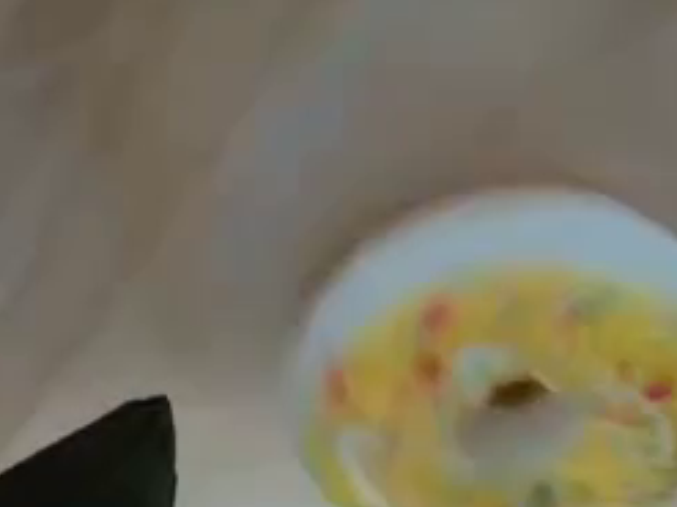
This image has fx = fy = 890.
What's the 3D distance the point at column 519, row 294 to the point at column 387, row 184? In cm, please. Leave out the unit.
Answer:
2.1
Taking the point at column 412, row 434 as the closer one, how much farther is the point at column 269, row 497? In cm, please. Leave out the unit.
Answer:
4.1
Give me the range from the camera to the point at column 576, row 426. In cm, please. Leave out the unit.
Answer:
10.1
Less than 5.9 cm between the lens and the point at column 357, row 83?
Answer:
No.
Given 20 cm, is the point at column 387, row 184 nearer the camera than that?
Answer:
Yes.
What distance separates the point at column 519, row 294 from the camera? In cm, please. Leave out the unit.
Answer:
9.6
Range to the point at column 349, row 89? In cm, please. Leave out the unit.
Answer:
9.7
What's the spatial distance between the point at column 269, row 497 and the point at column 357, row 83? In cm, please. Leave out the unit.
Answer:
7.5
